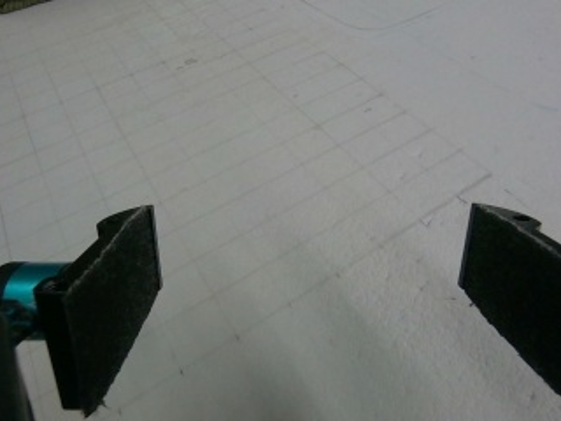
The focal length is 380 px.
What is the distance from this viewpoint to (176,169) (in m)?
0.200

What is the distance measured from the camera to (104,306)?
0.239ft

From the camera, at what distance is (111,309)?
76 mm

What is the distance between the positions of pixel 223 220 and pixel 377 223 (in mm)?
71

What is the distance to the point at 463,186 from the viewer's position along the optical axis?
18.4cm

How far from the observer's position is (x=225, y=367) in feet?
0.455

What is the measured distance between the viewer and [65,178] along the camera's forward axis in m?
0.200

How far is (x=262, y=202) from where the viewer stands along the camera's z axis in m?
0.184

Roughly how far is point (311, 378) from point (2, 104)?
0.256m

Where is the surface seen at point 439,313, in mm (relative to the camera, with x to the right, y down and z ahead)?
(61, 39, 148)

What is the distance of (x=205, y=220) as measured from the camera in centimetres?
17.9

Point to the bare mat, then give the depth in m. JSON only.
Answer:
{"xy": [293, 114], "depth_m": 0.222}

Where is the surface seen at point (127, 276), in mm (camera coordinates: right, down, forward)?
(-34, 15, 83)

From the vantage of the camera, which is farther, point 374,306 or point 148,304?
point 374,306

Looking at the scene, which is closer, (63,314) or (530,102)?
(63,314)

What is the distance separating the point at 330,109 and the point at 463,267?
0.475 feet

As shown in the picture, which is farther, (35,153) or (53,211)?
(35,153)

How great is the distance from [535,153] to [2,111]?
1.027 feet
